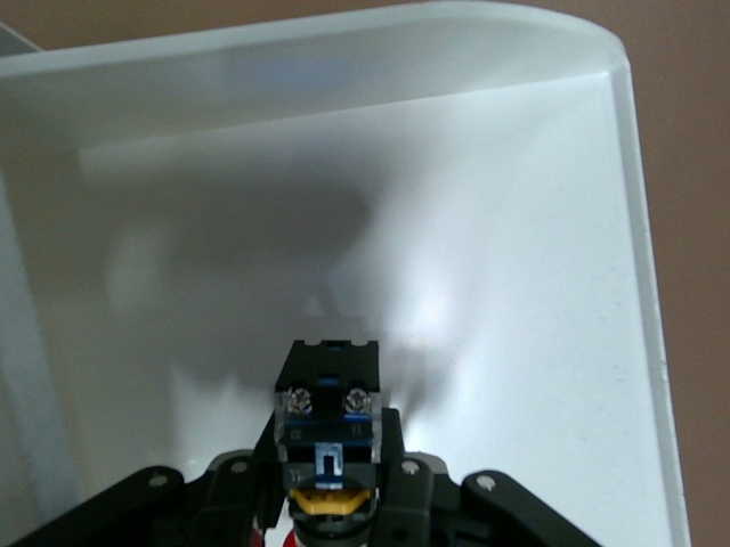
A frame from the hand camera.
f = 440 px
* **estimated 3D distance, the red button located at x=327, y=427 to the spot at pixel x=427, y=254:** 0.092 m
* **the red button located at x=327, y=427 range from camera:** 0.120 m
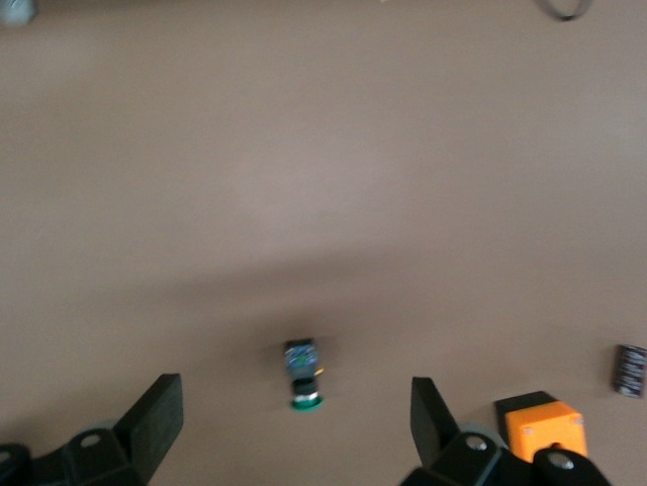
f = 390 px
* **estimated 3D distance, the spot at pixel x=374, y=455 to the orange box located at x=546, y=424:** 0.208 m
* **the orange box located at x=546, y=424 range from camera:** 0.446 m
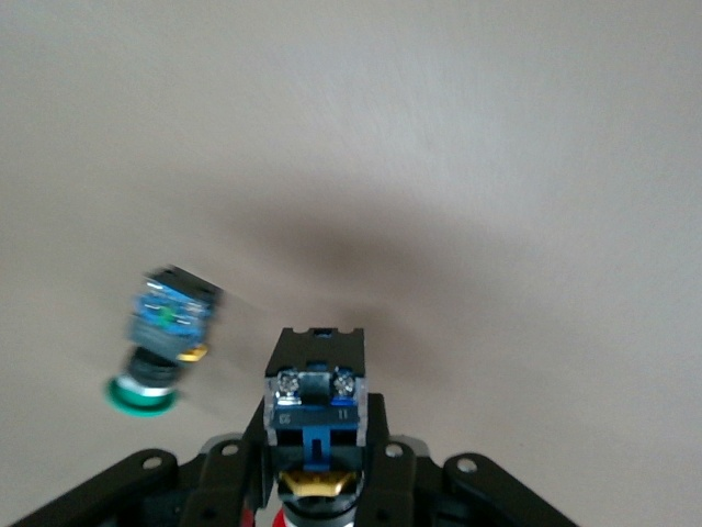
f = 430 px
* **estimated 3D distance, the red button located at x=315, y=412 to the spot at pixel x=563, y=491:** 0.215 m
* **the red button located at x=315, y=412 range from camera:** 0.124 m
